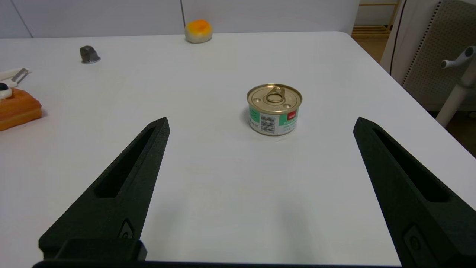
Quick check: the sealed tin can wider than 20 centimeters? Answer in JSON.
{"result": false}
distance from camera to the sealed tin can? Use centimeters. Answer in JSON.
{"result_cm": 29.6}
